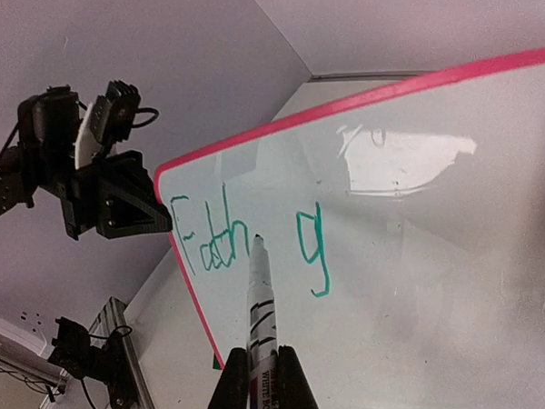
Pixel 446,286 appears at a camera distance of 13.2 cm.
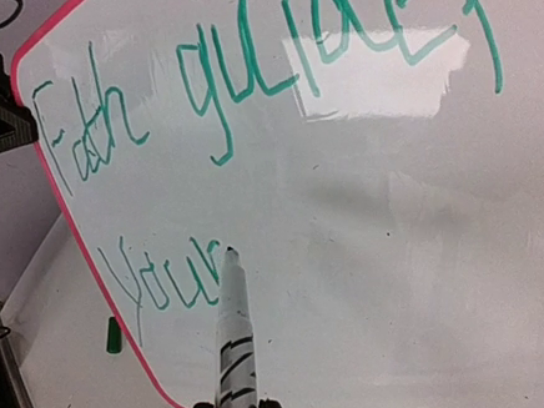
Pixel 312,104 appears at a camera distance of 15.4 cm.
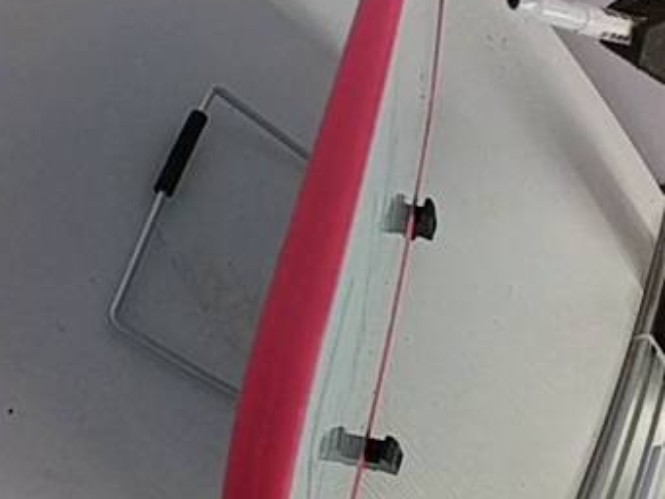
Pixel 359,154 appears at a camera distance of 7.4 cm.
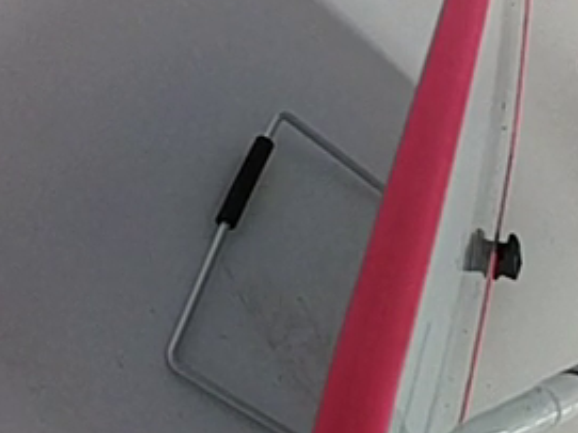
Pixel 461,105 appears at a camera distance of 8.0 cm.
